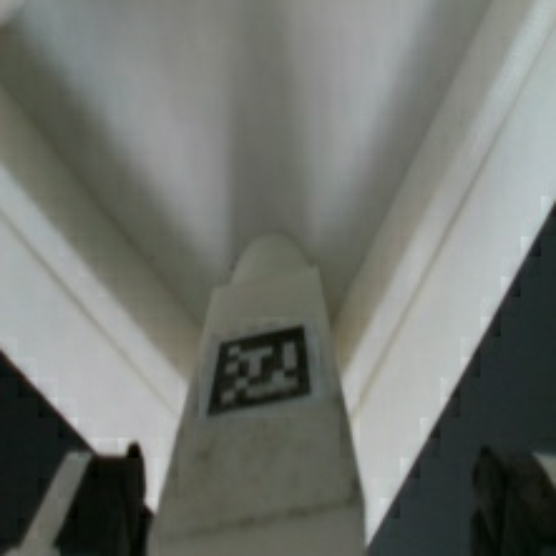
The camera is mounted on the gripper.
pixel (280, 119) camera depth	13.2 centimeters.
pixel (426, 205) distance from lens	11.2 centimeters.
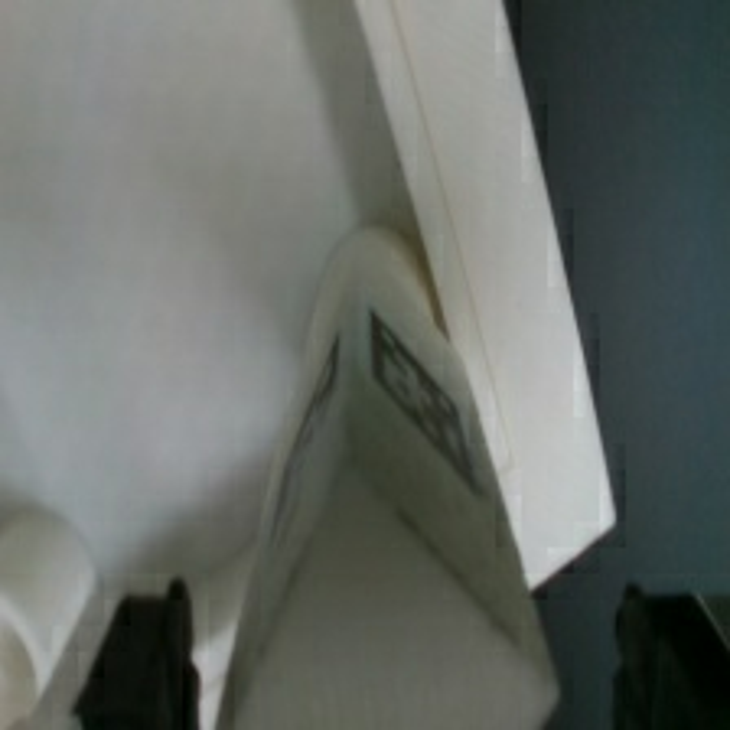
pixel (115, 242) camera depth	14.3 centimeters.
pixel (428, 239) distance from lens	11.6 centimeters.
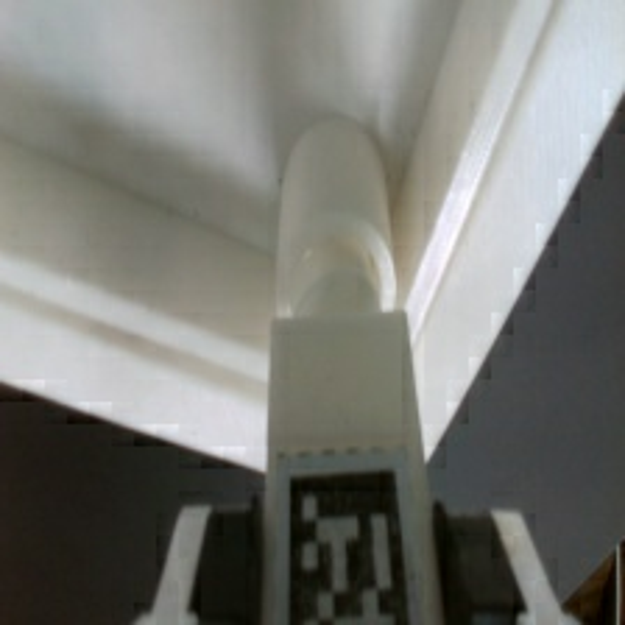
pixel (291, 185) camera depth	12.7 centimeters.
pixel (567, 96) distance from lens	9.6 centimeters.
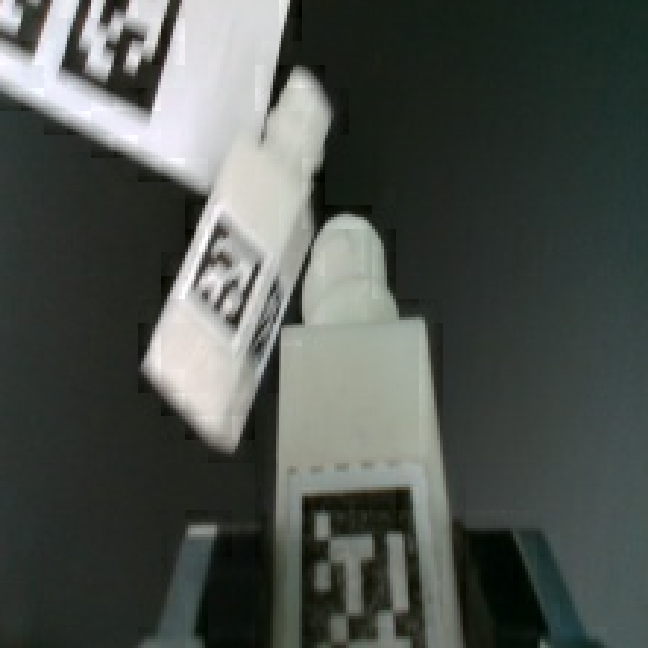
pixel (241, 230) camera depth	16.9 centimeters.
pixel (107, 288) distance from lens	19.9 centimeters.
